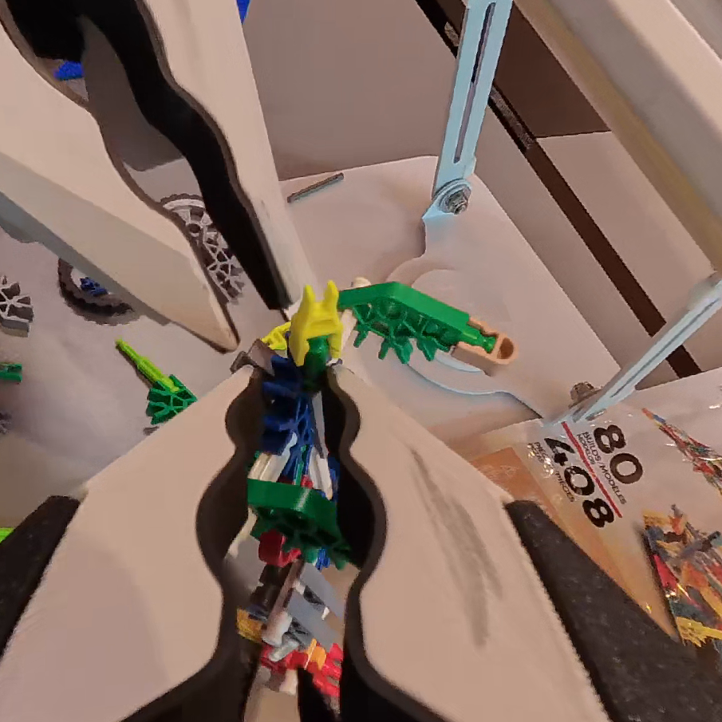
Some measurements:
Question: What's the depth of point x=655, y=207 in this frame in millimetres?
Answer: That's 483 mm.

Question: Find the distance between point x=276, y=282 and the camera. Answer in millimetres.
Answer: Somewhere near 140 mm.

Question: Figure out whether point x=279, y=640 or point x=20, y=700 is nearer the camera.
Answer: Point x=20, y=700 is nearer the lens.

